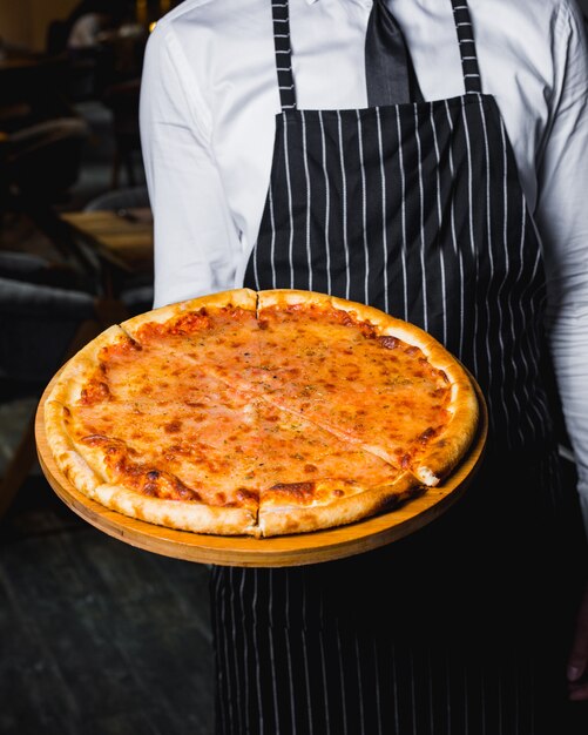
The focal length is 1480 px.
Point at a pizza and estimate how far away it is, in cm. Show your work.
Position in the image: (258, 412)
Edge pixels: (47, 419), (477, 405)
Span in pixels = sqrt((477 - 47)**2 + (419 - 405)**2) = 430 px
Actual span ~ 33.9 cm
Distance = focal length * actual span / span in pixels = 1480 * 33.9 / 430 = 116.7 cm
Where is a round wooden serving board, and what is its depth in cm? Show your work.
Position in the image: (268, 546)
Edge pixels: (78, 514), (461, 493)
Span in pixels = sqrt((461 - 78)**2 + (514 - 493)**2) = 384 px
Actual span ~ 27.3 cm
Distance = focal length * actual span / span in pixels = 1480 * 27.3 / 384 = 105.2 cm
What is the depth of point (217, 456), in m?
1.12
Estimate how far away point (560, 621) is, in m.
1.43
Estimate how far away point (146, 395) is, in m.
1.18
